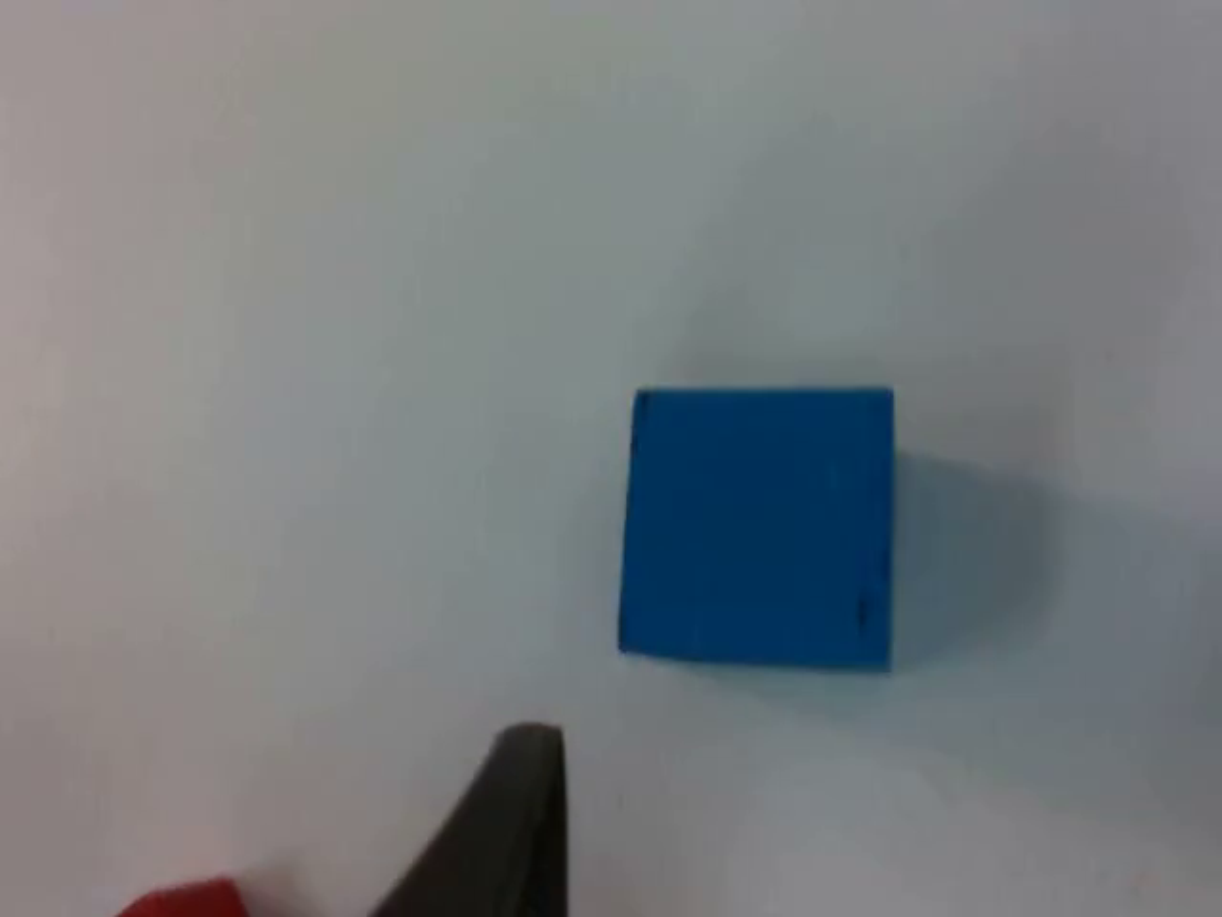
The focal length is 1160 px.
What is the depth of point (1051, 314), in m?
0.270
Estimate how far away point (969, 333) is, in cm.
27.4
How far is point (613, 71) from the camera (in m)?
0.314
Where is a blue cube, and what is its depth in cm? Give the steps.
Pixel: (758, 530)
Opposite edges: (754, 663), (759, 390)
Apparent size = √((759 - 754)² + (663 - 390)²) = 273 px
Physical size ≈ 5.2 cm
Depth = focal length × physical size / apparent size = 1160 × 5.2 / 273 = 22.1 cm
